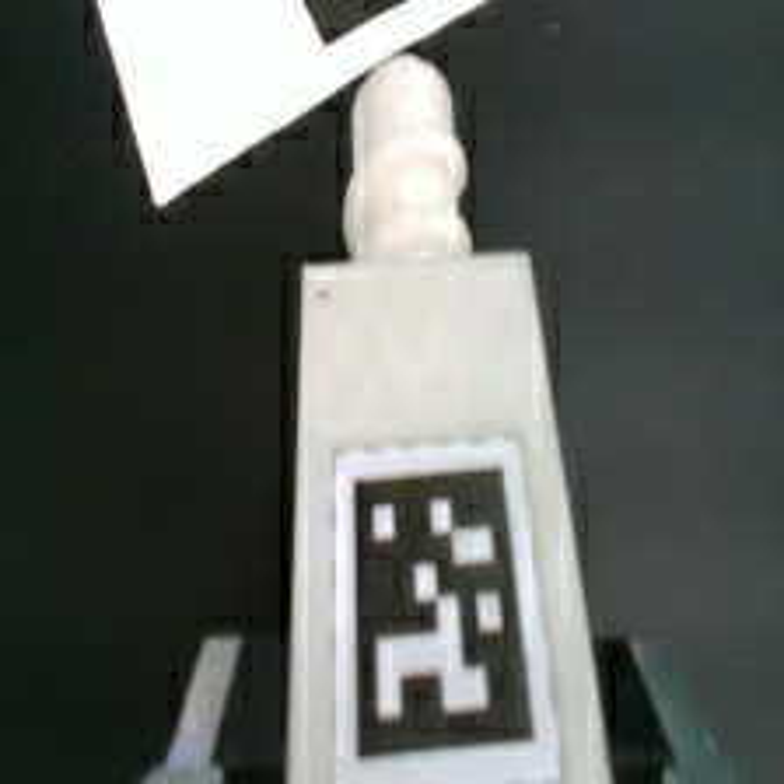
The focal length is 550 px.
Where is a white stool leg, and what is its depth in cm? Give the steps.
Location: (428, 456)
Opposite edges: (299, 420), (554, 420)
Size in the image = 554 − 299 = 255 px
True size ≈ 3.4 cm
Depth = focal length × true size ÷ size in the image = 550 × 3.4 ÷ 255 = 7.3 cm
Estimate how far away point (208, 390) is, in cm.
11.6
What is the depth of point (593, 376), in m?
0.121
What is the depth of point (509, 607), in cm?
6.6
